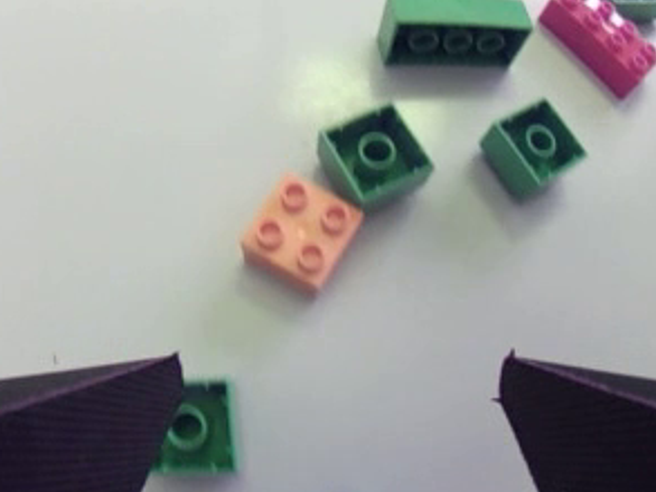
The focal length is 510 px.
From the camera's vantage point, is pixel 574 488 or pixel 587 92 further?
pixel 587 92

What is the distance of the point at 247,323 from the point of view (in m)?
0.179

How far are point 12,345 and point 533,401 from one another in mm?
181

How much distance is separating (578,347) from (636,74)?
0.137 m

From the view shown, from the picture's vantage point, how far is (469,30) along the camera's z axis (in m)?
0.203

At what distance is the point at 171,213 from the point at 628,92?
22.3cm

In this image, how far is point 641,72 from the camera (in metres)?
0.206

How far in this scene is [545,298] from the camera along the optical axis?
190 millimetres

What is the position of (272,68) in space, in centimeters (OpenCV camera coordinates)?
(-2.4, -7.7, 21.0)

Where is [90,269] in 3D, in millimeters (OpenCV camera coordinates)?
(-91, 9, 180)

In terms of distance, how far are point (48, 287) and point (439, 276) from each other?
15.2 cm

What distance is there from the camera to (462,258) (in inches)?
7.57

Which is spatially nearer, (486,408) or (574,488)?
(574,488)

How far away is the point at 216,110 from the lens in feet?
0.665

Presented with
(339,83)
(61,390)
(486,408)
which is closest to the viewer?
(61,390)

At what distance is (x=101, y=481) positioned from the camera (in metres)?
0.074

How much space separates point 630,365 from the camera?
0.606 ft

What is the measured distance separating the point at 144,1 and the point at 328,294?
6.61 inches

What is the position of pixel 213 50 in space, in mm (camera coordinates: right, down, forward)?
(-51, -87, 211)

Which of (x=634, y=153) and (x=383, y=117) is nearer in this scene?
(x=383, y=117)

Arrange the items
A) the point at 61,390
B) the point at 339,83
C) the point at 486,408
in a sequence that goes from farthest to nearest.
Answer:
the point at 339,83 → the point at 486,408 → the point at 61,390

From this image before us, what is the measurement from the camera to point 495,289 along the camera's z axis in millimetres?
190
